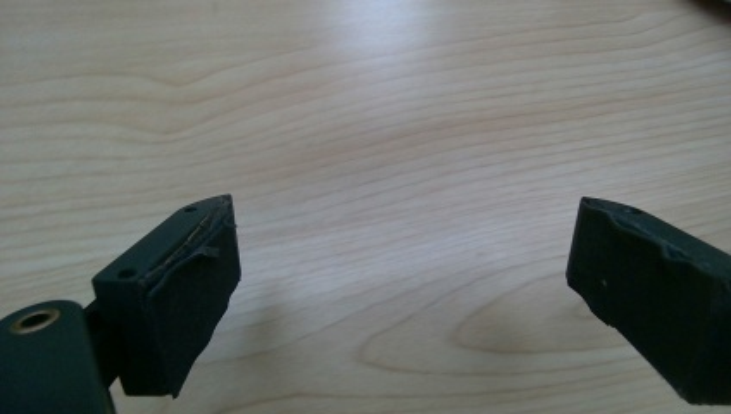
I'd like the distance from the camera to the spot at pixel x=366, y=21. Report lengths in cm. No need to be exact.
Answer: roughly 18 centimetres
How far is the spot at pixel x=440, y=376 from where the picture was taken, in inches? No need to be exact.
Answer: roughly 4 inches
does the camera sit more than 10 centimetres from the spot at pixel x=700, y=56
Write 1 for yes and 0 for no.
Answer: 1
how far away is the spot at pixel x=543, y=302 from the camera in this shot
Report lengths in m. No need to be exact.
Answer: roughly 0.12 metres
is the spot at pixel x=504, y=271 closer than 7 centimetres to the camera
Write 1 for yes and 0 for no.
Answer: 0
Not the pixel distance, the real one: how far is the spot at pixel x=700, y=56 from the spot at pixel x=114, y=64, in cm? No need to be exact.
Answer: roughly 27 centimetres
